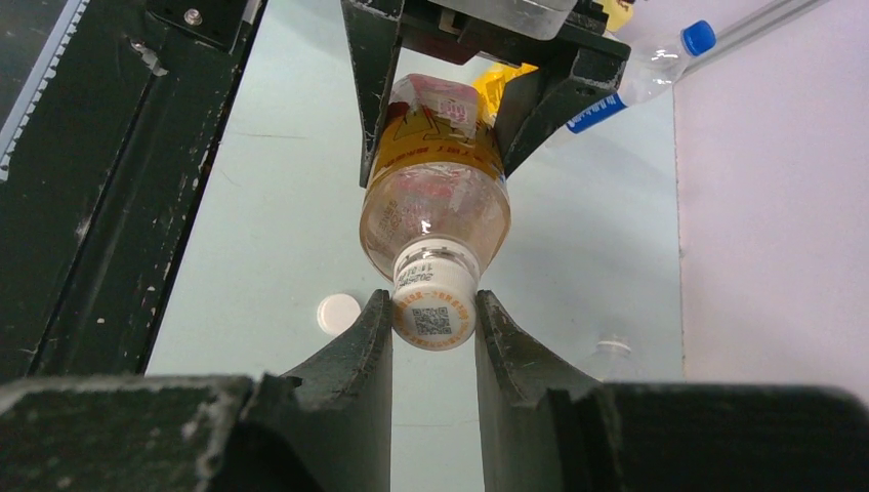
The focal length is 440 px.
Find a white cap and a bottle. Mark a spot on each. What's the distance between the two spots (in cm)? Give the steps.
White cap: pixel (435, 313), depth: about 13.5 cm
Bottle: pixel (436, 205), depth: about 16.5 cm
Gap across the image: about 3.6 cm
Depth gap = 16.5 - 13.5 = 3.0 cm
Distance = sqrt(gap across the image^2 + depth gap^2) = sqrt(3.6^2 + 3.0^2) = 4.7 cm
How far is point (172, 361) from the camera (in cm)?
34.4
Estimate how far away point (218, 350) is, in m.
0.36
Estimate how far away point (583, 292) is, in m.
0.60
